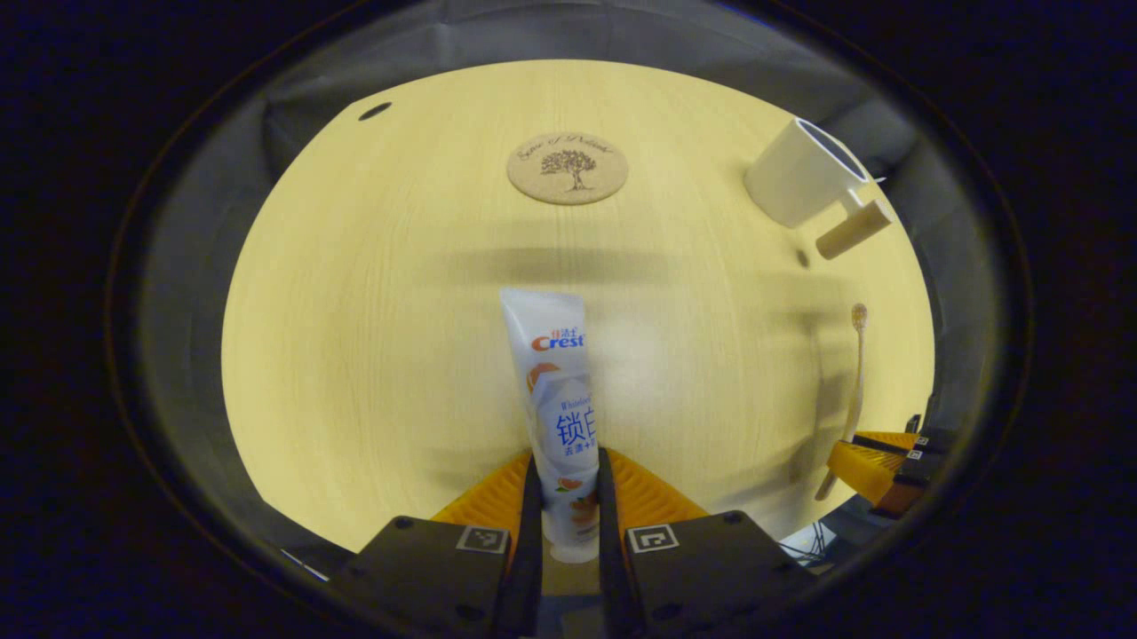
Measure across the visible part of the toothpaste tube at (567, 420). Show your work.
Actual size ≈ 2.7 cm
Endpoints: (528, 428), (594, 415)
Apparent size = √((594 - 528)² + (428 - 415)²) = 67 px
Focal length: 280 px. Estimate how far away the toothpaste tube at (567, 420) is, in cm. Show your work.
Distance from the camera = focal length · actual size / apparent size = 280 · 2.7 / 67 = 11.3 cm
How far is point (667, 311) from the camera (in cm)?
16.5
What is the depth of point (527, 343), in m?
0.102
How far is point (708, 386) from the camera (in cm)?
15.6
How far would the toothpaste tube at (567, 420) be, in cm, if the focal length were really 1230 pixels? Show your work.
Distance from the camera = focal length · actual size / apparent size = 1230 · 2.7 / 67 = 49.6 cm
